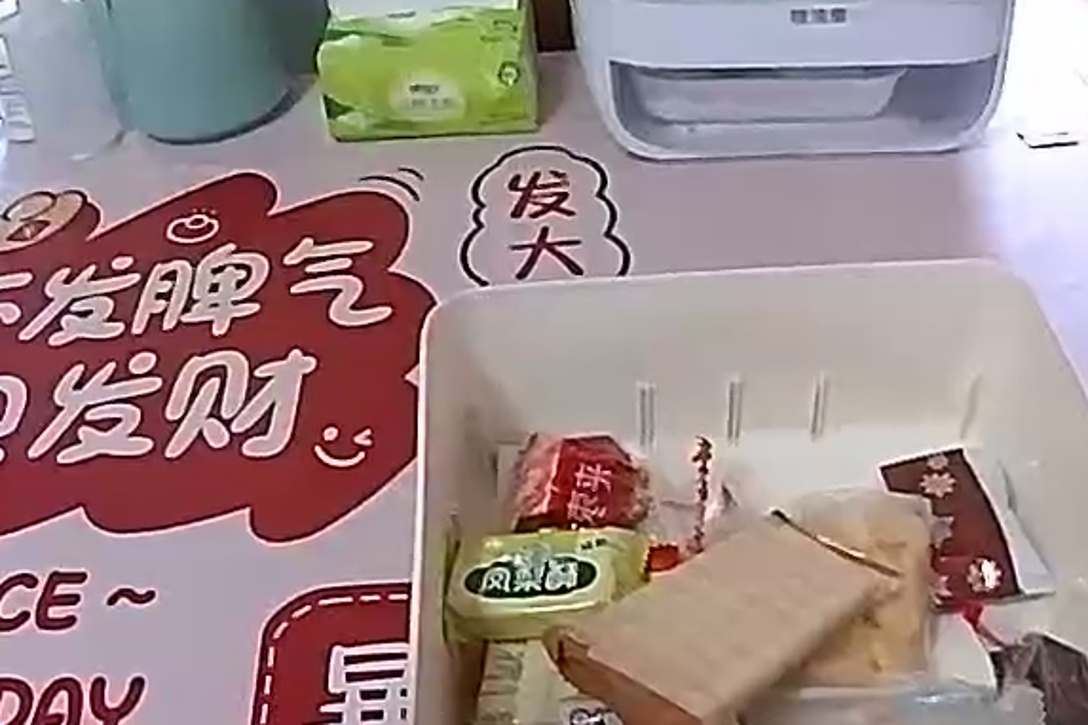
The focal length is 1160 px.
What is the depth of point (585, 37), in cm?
61.8
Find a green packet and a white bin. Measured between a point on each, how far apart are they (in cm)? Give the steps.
Green packet: pixel (430, 74), depth ≈ 66.8 cm
White bin: pixel (821, 374), depth ≈ 46.1 cm
Difference in the image plane ≈ 25.8 cm
Depth difference = 66.8 - 46.1 = 20.7 cm
Total distance = √(difference in the image plane² + depth difference²) = √(25.8² + 20.7²) = 33.1 cm
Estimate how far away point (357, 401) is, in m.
0.54
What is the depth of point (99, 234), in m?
0.68
